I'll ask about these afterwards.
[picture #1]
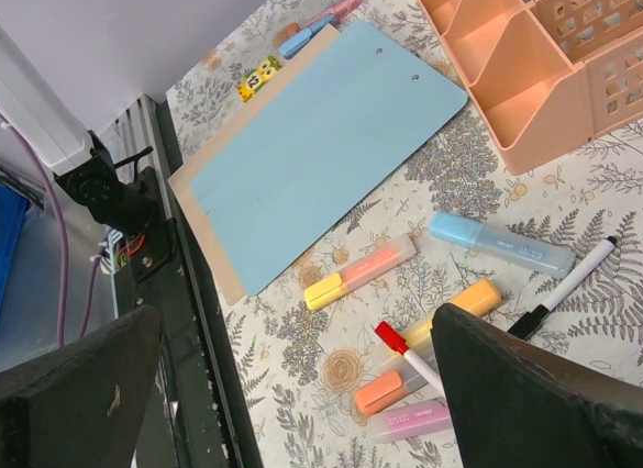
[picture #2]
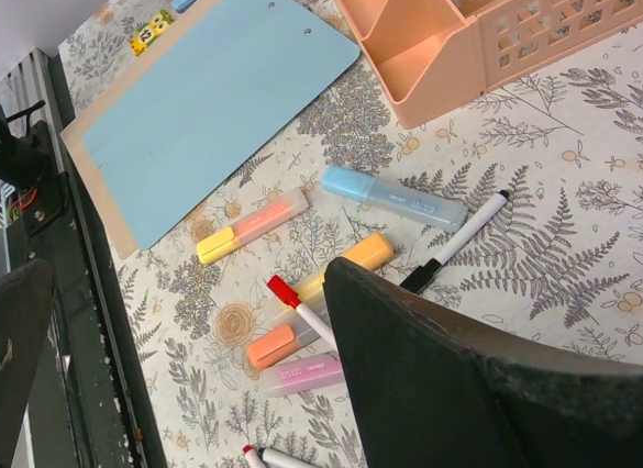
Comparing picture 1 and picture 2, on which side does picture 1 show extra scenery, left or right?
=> left
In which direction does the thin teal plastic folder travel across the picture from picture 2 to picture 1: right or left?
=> right
